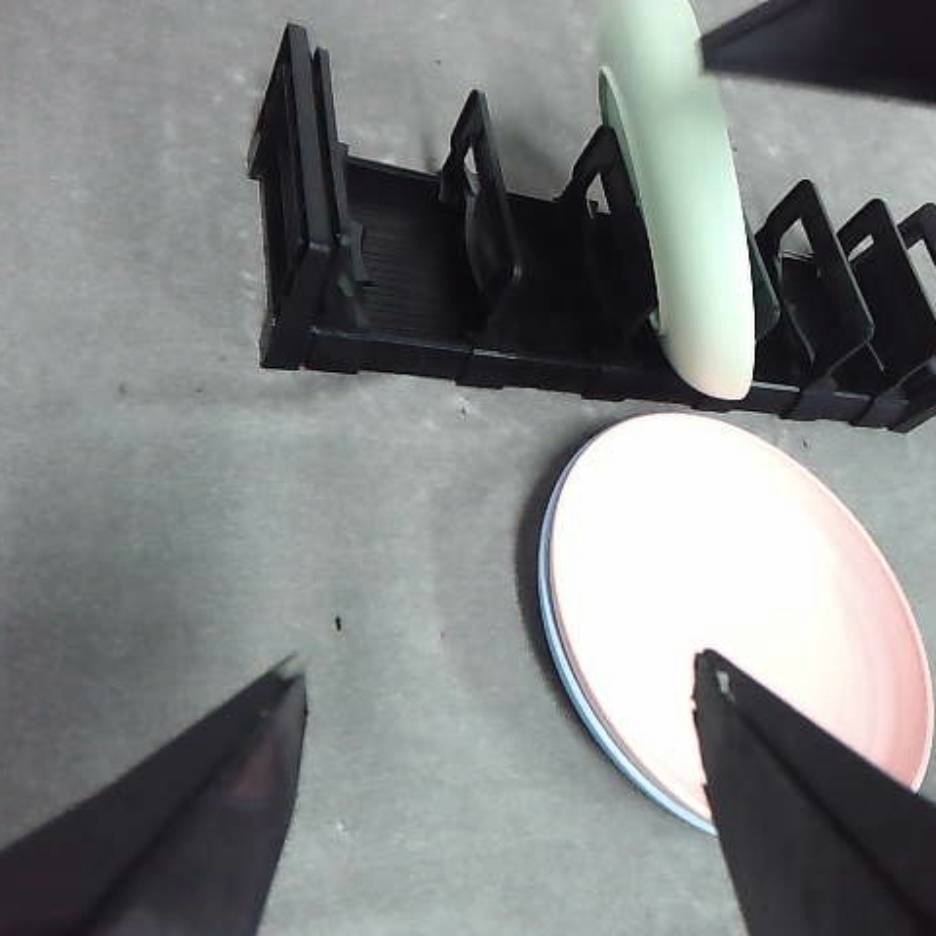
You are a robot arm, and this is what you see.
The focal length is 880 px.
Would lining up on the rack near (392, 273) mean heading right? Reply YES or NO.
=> NO
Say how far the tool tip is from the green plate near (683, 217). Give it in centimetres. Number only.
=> 25.7
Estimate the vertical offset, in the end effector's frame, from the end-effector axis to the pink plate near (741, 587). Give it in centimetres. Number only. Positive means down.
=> 13.7
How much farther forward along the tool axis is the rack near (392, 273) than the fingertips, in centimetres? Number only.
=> 32.1
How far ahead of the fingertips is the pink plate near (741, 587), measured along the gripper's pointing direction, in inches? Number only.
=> 11.2
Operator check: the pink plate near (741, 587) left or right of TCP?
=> right
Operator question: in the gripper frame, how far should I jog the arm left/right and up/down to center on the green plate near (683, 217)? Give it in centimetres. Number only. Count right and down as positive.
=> (6.8, -4.3)
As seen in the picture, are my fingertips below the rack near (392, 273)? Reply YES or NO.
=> YES
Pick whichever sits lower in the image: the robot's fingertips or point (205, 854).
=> point (205, 854)
